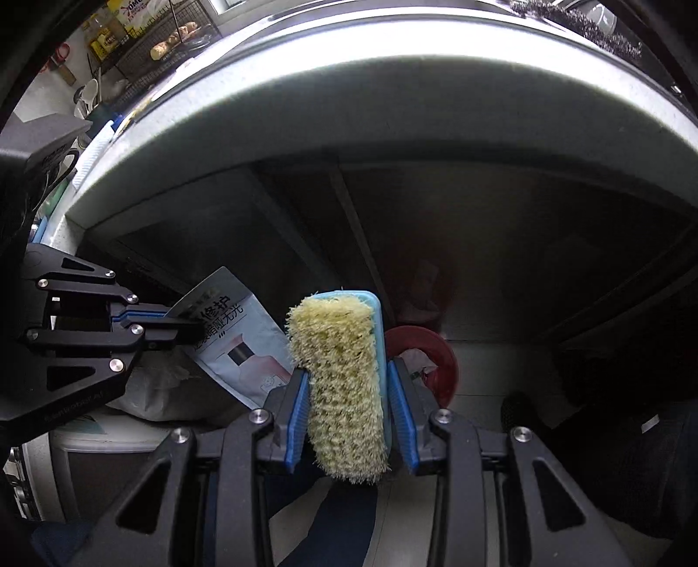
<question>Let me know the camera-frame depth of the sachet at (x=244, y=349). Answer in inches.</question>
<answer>around 6.2 in</answer>
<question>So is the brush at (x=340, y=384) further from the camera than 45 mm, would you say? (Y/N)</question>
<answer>Y</answer>
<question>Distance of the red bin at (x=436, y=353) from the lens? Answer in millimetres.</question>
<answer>around 577 mm</answer>
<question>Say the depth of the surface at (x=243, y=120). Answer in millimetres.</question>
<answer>around 97 mm</answer>
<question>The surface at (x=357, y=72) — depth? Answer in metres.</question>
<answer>around 0.075 m</answer>
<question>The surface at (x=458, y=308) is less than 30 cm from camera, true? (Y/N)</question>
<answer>N</answer>
